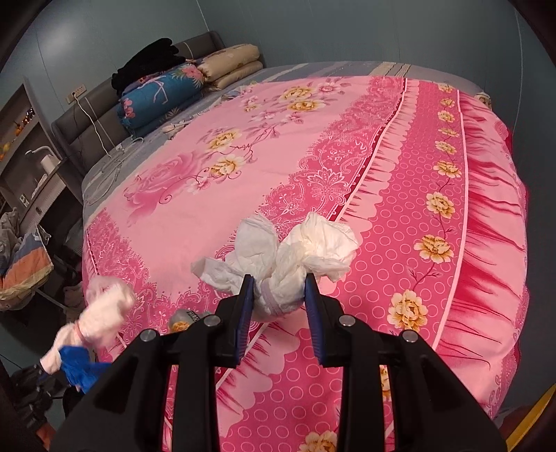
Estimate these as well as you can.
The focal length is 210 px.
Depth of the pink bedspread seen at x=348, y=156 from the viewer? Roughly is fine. 37 cm
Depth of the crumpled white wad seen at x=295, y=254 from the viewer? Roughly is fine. 12 cm
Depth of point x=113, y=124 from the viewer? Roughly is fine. 122 cm
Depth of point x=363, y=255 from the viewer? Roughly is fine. 25 cm
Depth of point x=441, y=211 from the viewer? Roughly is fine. 25 cm
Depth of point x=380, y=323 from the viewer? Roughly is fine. 19 cm
